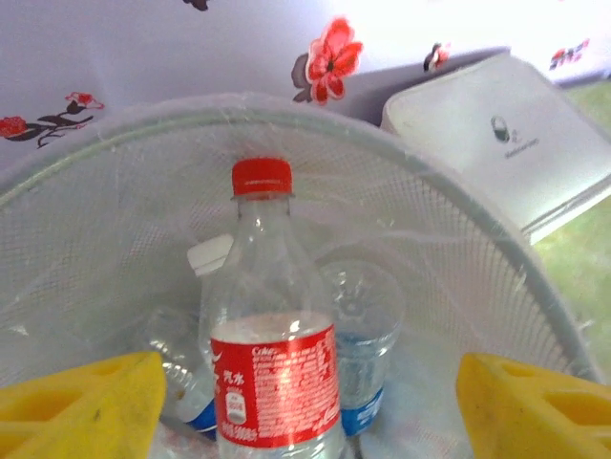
Left or right: which way must the jaws travel to line up with the bottle located at (272, 335)? Left
How far does the hand need to go straight ahead to be even with the bottle located at (272, 335) in centimeters? Round it. Approximately 5 centimeters
